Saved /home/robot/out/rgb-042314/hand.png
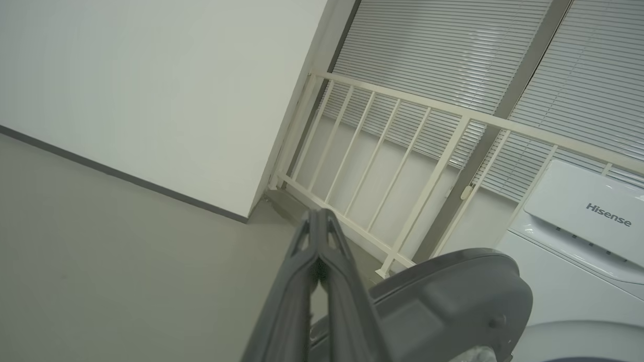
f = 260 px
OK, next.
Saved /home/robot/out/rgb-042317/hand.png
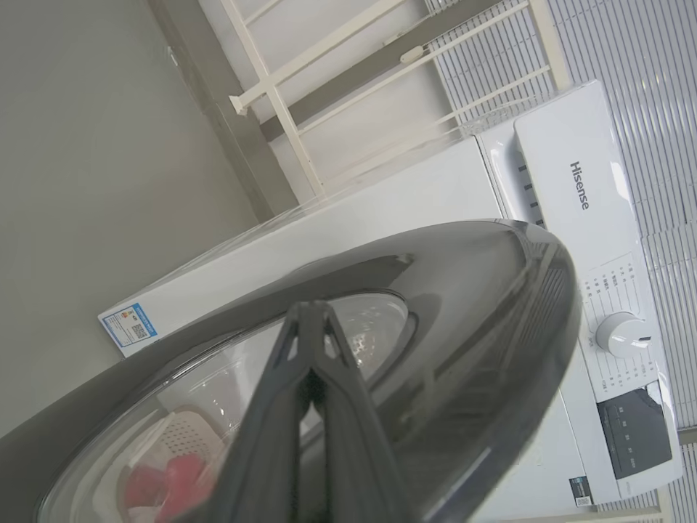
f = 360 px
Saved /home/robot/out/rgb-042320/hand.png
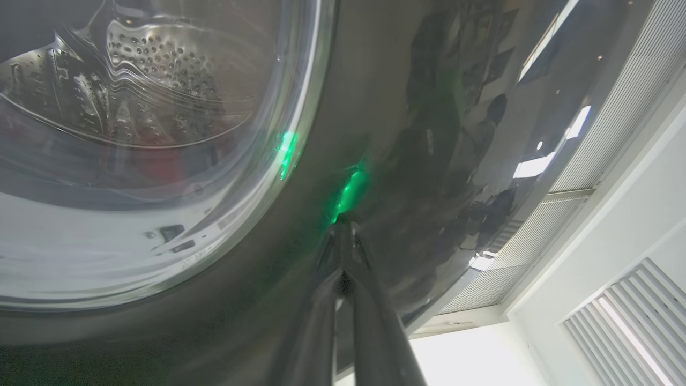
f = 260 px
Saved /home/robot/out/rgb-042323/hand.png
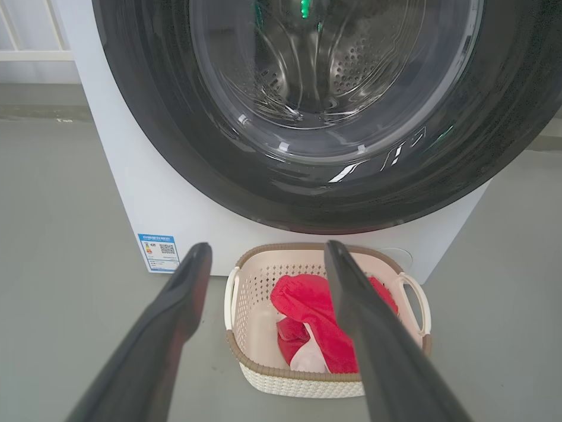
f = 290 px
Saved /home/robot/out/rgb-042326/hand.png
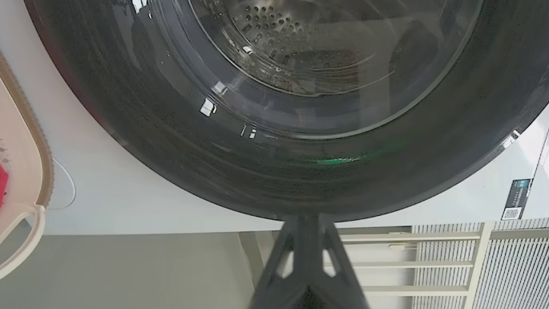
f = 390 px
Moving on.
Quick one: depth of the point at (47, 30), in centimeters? Roughly 38.2 centimeters.
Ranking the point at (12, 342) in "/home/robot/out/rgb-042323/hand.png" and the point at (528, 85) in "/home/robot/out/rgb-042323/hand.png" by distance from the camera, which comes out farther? It would be the point at (12, 342) in "/home/robot/out/rgb-042323/hand.png".
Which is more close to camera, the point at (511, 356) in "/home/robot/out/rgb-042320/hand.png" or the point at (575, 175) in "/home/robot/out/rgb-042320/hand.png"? The point at (575, 175) in "/home/robot/out/rgb-042320/hand.png" is the nearer one.
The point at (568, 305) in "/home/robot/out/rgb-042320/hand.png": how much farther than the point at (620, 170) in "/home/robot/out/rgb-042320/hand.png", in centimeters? Around 46.1 centimeters deeper.
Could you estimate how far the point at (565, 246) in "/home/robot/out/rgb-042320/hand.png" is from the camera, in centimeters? The camera is 209.2 centimeters from the point at (565, 246) in "/home/robot/out/rgb-042320/hand.png".
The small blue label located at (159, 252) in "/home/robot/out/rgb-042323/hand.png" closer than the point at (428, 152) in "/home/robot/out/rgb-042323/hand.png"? no
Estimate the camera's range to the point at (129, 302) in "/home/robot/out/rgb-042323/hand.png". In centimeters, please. It's about 58.4 centimeters away.
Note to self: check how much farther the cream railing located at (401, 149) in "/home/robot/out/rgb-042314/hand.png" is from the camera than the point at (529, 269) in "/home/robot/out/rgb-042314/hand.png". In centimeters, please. 111.8 centimeters more distance.
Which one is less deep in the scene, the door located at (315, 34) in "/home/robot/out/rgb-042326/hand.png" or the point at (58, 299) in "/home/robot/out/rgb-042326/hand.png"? It looks like the door located at (315, 34) in "/home/robot/out/rgb-042326/hand.png" is nearer.
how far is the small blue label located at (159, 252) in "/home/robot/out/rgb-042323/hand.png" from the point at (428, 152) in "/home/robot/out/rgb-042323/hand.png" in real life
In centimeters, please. Best guess: 51.0 centimeters.
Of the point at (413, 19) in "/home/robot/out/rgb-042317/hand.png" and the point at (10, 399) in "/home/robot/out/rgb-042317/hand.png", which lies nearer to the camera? The point at (10, 399) in "/home/robot/out/rgb-042317/hand.png".
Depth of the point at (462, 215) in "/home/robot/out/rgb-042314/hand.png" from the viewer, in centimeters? About 123.7 centimeters from the camera.
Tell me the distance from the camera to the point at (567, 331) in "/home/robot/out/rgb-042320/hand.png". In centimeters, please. Roughly 214.0 centimeters.
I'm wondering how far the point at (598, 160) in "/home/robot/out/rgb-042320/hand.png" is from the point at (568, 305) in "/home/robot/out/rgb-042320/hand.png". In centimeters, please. It's about 123.8 centimeters.
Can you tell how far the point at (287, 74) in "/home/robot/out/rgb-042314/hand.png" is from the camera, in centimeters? It's about 119.8 centimeters away.
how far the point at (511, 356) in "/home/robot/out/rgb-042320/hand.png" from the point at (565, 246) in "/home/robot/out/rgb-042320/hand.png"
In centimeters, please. Estimated: 122.5 centimeters.
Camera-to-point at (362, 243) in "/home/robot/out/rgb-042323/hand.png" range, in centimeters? 56.0 centimeters.
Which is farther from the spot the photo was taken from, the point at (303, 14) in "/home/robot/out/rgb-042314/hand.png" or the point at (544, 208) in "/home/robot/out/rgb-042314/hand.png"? The point at (303, 14) in "/home/robot/out/rgb-042314/hand.png" is farther.
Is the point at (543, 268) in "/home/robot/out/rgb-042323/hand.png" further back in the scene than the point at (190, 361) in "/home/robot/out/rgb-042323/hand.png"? yes
